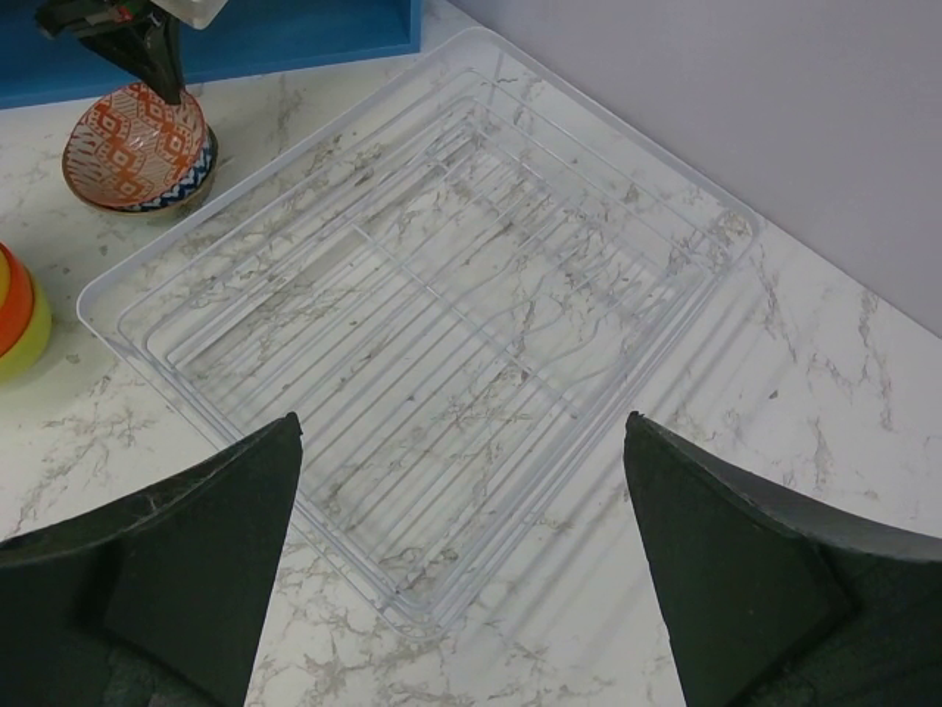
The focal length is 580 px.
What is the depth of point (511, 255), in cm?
54.7
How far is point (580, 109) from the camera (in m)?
0.64
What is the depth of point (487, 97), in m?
0.63
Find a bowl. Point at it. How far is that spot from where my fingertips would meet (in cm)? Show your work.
Where the fingertips would meet: pixel (460, 435), depth ≈ 14.9 cm
Bowl: pixel (136, 143), depth ≈ 49.8 cm
Ahead = object depth - fingertip depth = 49.8 - 14.9 = 34.9 cm
Right of the fingertips ≈ -28.8 cm
Down from the fingertips ≈ -20.5 cm
Straight-line distance = sqrt(ahead^2 + right^2 + down^2) = sqrt(34.9^2 + (-28.8)^2 + (-20.5)^2) = 49.7 cm
